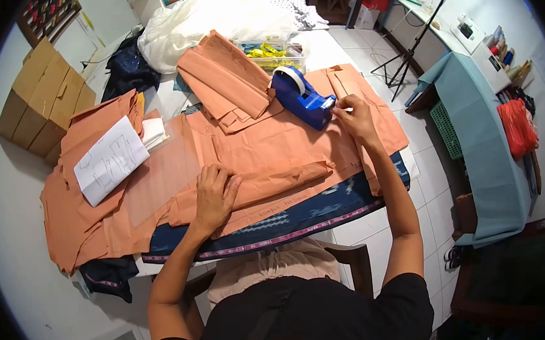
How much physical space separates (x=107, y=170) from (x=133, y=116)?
163 mm

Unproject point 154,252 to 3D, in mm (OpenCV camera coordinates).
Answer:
(-274, 191, 361)

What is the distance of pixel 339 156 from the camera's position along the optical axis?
1.382 ft

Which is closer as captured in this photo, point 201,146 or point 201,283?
point 201,146

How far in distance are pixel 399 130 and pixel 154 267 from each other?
2.359 ft

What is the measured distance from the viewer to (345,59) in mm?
526

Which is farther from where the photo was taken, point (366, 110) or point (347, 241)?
point (347, 241)

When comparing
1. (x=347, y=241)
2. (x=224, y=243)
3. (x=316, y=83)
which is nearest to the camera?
(x=224, y=243)

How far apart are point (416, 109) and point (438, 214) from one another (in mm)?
874

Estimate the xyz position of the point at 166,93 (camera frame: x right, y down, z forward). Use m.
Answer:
(-0.320, -0.229, 0.490)

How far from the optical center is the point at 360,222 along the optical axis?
107.0 centimetres

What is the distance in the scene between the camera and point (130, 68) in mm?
459

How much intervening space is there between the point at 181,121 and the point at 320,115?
34.4 cm

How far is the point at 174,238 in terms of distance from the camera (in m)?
0.376

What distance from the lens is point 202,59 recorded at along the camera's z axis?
0.454 meters

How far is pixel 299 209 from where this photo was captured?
39.3 centimetres

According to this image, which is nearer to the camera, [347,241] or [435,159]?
[347,241]

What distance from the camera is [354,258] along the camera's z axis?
495mm

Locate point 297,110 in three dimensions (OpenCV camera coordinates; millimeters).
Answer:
(58, -140, 437)

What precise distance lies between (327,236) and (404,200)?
825mm

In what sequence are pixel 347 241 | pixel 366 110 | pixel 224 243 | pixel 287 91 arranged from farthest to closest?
pixel 347 241 → pixel 287 91 → pixel 224 243 → pixel 366 110

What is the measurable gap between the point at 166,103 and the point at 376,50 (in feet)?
6.716

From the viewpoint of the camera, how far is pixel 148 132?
1.419 ft
